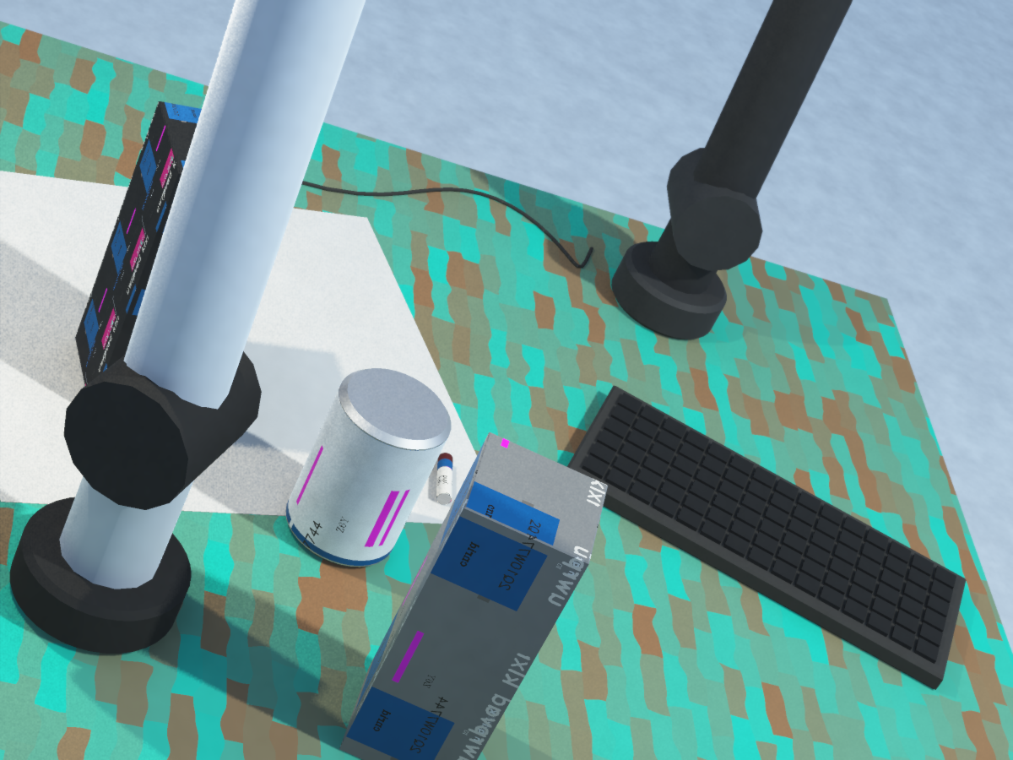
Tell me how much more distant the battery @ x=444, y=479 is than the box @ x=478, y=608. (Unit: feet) 1.0
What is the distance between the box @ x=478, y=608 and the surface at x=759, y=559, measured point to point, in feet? 1.3
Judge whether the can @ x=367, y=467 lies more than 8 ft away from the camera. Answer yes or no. No
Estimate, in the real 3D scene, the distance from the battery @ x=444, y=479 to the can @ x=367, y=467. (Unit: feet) 0.5
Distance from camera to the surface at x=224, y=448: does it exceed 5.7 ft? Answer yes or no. No
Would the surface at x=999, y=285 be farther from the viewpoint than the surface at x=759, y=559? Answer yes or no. Yes
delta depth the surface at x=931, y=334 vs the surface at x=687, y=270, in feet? 7.1
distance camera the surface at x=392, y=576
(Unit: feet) 4.5
